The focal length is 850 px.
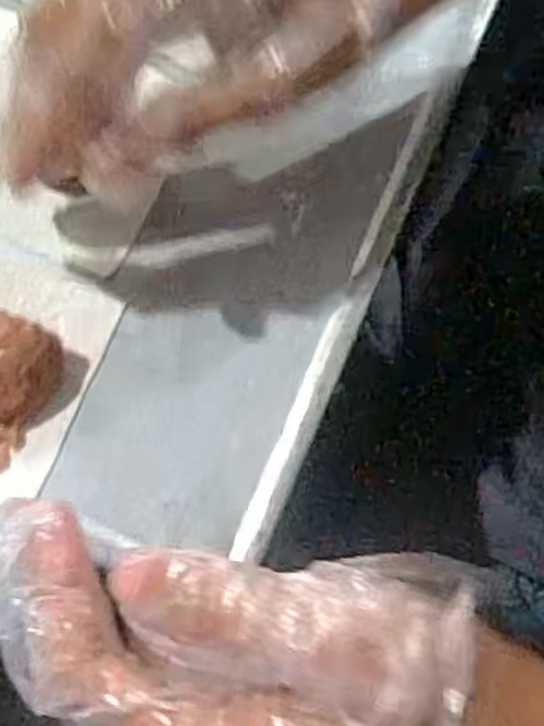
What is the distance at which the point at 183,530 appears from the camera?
28.9 centimetres

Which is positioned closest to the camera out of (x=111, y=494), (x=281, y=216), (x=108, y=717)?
(x=108, y=717)

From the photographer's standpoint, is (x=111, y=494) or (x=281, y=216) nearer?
(x=111, y=494)

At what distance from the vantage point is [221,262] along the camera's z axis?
31.7cm

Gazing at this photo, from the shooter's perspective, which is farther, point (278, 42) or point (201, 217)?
point (201, 217)

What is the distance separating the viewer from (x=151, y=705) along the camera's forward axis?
18.5 cm

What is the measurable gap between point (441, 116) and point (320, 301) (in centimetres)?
8.6

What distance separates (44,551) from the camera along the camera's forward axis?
0.668 ft

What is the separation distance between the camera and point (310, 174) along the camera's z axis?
327 millimetres

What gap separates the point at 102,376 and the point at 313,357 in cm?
7.6

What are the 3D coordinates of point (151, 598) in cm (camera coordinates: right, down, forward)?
(-2.8, 5.4, 19.5)

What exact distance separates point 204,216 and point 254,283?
32 millimetres

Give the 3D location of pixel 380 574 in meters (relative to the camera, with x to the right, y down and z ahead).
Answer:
(0.023, 0.046, 0.188)

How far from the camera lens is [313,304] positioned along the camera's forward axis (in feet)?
1.033

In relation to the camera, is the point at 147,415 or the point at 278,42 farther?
the point at 147,415

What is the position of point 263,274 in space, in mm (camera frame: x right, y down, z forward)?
(-4, -33, 318)

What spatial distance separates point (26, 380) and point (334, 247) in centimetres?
12.3

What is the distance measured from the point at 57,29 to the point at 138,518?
0.157 metres

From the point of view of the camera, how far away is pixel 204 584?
0.188 m

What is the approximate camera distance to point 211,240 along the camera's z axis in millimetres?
318

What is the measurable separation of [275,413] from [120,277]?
7.6 centimetres

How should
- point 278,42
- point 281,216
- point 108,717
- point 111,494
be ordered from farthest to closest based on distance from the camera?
point 281,216 → point 111,494 → point 278,42 → point 108,717

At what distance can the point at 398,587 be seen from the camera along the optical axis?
7.34 inches
